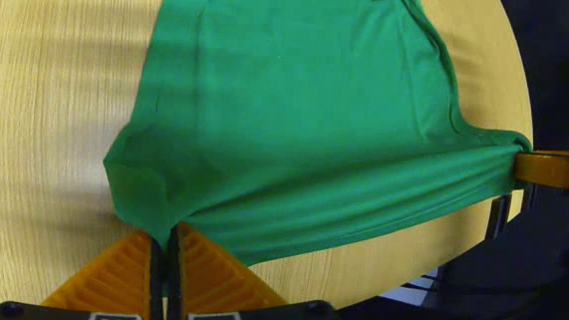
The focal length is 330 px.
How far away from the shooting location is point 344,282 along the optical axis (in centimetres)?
27.9

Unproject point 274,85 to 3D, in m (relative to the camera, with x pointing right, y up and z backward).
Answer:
(-0.007, 0.066, -0.246)

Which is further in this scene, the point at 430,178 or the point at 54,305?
the point at 430,178

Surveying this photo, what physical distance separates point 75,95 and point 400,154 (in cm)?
28.4

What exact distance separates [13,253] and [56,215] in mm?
55

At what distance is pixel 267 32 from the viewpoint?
24.4 cm

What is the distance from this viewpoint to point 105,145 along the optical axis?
0.195 meters

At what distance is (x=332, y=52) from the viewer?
271 millimetres

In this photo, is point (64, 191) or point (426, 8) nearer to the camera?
point (64, 191)

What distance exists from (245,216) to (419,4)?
1.090 feet

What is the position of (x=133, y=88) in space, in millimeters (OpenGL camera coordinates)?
(-106, 57, -201)

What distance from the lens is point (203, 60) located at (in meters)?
0.221

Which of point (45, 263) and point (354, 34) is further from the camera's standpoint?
point (354, 34)

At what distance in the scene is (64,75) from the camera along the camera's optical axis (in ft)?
0.584

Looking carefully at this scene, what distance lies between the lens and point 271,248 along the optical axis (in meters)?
0.238

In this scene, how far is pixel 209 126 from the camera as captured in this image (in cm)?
22.3

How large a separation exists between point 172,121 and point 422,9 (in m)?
0.326

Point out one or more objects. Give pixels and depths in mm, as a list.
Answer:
- green shirt [293, 75]: 253 mm
